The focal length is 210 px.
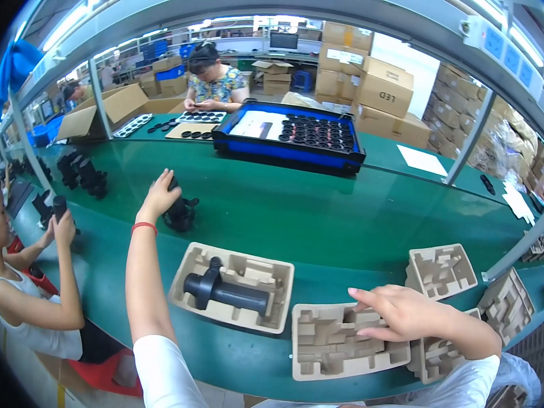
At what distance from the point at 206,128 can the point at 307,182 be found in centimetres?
57.4

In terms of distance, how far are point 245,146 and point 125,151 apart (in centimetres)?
84.1

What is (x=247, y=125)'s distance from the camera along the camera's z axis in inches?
38.47

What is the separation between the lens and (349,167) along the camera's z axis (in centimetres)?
76.9

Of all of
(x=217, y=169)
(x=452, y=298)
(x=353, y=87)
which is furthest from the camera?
(x=353, y=87)

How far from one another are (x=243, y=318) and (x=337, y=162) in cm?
63.2

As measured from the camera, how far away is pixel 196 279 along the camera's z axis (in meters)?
0.383

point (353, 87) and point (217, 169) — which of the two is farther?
point (353, 87)

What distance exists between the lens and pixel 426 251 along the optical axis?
1.354ft

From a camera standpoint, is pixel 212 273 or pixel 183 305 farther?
pixel 212 273

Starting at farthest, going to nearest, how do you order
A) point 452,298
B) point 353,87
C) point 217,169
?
point 353,87 → point 217,169 → point 452,298

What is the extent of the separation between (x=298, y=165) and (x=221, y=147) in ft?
1.012

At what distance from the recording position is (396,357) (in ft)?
0.836

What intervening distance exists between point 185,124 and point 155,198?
77.6 centimetres

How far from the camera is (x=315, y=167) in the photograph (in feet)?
2.565

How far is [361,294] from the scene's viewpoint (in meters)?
0.231

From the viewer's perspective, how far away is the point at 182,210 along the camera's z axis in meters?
0.560

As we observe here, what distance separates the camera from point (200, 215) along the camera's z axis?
0.613m

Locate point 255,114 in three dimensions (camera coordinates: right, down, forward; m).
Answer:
(-0.094, -0.486, 1.067)

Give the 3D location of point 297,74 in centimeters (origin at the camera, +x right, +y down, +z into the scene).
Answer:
(46.9, -255.4, 353.1)

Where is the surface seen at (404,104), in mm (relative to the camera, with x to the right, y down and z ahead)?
(881, -672, 1083)

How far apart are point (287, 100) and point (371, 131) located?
73.5 centimetres
